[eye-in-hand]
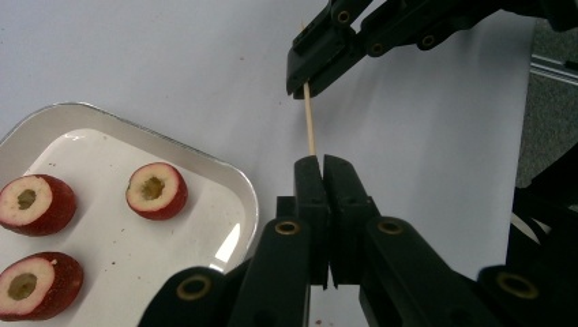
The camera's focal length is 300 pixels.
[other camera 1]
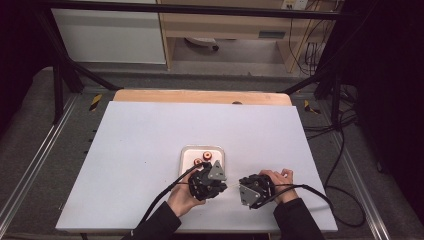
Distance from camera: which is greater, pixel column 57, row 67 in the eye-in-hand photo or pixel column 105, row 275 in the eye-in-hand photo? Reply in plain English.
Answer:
Pixel column 57, row 67 in the eye-in-hand photo.
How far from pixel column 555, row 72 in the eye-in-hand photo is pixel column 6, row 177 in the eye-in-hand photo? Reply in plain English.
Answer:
approx 90.3 centimetres
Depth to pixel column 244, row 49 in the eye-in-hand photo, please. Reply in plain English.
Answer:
Around 21.1 centimetres.
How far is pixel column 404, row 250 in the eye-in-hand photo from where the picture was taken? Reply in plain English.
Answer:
Looks like 6.1 centimetres.
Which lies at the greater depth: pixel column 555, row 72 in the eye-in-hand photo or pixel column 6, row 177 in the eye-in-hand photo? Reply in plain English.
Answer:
Pixel column 555, row 72 in the eye-in-hand photo is the farther one.
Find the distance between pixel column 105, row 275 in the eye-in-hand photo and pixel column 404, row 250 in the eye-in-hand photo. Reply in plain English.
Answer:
Looks like 15.1 centimetres.
